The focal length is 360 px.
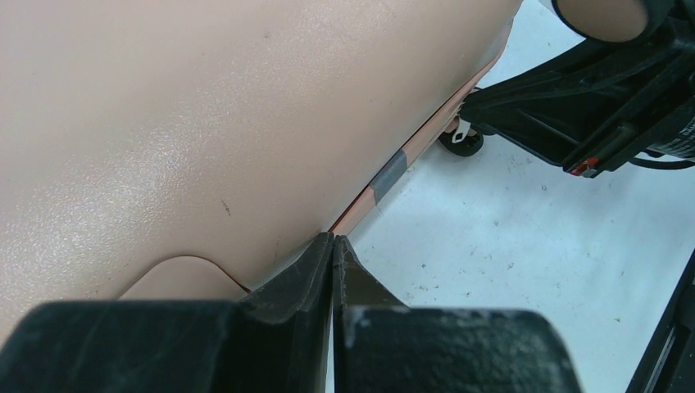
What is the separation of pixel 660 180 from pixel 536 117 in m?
0.320

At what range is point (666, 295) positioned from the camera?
0.376 meters

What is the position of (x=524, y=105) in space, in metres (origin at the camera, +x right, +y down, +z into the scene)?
(0.118, -0.063, 0.233)

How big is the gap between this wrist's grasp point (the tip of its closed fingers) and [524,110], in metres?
0.170

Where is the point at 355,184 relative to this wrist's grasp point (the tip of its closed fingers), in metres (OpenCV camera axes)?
(0.010, -0.024, 0.014)

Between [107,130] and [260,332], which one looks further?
[107,130]

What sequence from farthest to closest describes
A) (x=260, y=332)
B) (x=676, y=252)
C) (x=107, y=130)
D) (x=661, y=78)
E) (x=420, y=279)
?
(x=676, y=252)
(x=420, y=279)
(x=661, y=78)
(x=107, y=130)
(x=260, y=332)

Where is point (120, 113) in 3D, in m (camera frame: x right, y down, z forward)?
(-0.068, -0.026, 0.106)

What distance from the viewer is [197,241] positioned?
0.109m

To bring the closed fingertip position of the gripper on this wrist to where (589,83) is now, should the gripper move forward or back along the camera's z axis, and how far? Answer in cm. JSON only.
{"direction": "forward", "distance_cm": 5.3}

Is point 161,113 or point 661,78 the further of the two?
point 661,78

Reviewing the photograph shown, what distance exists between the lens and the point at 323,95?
135 mm

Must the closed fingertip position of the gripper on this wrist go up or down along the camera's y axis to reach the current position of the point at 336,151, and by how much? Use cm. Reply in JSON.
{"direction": "up", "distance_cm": 3.7}

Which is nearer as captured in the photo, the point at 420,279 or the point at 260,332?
the point at 260,332

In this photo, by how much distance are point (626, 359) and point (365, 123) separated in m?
0.383

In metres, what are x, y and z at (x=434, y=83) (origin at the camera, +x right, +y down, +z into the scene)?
(0.045, -0.059, 0.178)

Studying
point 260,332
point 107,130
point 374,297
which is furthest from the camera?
point 107,130

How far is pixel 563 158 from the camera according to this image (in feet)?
0.786

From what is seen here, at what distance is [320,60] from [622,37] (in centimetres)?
17.5

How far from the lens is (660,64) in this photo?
7.15 inches

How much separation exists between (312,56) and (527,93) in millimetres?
159

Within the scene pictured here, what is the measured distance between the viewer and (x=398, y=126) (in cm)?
17.3

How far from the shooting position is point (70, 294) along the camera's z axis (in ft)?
0.304

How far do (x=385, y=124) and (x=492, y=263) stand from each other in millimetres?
248

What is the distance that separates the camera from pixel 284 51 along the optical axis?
0.423 feet

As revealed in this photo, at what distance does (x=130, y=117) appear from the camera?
106 millimetres

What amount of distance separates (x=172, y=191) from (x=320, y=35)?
0.261 feet
